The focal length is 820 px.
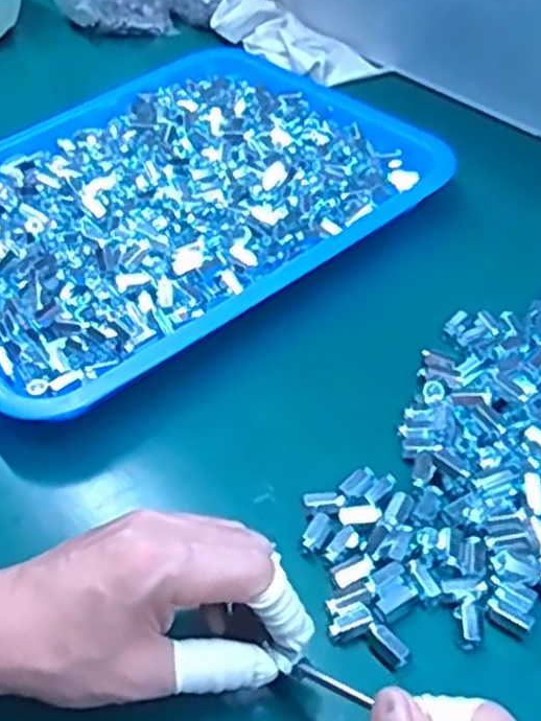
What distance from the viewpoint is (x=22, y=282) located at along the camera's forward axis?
0.543m

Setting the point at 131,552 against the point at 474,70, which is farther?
the point at 474,70

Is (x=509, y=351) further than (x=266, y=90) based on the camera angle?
No

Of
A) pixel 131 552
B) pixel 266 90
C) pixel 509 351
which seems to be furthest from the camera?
pixel 266 90

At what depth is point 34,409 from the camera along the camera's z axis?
0.465 meters

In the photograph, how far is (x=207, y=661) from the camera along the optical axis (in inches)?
13.59

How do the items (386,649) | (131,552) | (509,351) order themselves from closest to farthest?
1. (131,552)
2. (386,649)
3. (509,351)

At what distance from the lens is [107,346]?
19.74 inches

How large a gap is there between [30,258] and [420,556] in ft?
1.058

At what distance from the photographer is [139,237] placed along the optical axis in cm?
54.3

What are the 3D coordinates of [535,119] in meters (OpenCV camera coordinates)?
(0.212, -0.194, 0.680)

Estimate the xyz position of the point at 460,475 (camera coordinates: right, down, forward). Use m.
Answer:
(0.100, 0.062, 0.446)

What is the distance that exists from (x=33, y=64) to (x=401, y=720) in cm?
81.7

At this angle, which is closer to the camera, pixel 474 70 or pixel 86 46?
pixel 474 70

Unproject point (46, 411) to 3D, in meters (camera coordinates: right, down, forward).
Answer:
(-0.130, 0.030, 0.464)

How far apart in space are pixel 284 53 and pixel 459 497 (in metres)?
0.498

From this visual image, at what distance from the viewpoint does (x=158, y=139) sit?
0.629 m

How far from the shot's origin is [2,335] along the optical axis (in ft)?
1.718

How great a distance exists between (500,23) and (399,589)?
487mm

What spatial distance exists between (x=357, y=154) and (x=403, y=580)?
1.138 ft

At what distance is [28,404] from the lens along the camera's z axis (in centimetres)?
46.8

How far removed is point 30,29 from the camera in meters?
0.909

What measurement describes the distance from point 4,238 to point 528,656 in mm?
417
